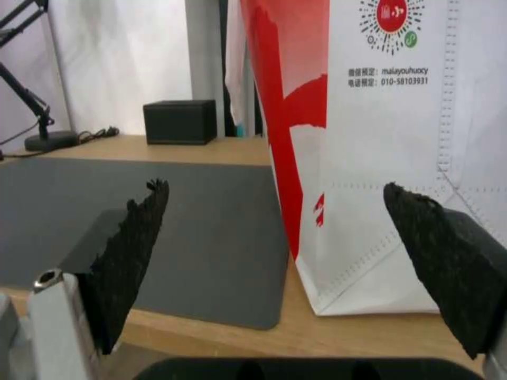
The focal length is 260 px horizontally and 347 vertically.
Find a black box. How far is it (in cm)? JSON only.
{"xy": [173, 122], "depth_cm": 79.3}
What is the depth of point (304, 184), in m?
0.240
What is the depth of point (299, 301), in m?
0.279
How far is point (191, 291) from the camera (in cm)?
30.3
